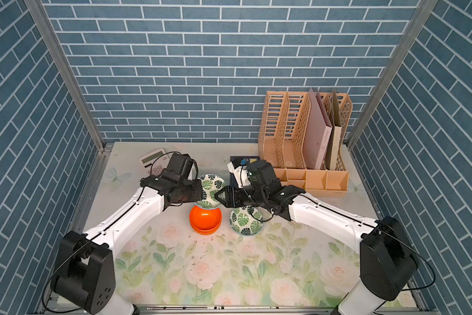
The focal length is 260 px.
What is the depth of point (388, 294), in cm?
46.5
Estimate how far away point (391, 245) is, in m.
0.506
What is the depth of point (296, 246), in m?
0.925
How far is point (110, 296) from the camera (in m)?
0.483
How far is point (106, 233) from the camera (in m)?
0.474
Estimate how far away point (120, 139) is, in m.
1.261
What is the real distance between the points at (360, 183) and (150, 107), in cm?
94.8
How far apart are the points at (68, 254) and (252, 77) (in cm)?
84.5
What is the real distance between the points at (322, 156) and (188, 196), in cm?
53.4
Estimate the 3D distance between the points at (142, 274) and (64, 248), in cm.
46.3
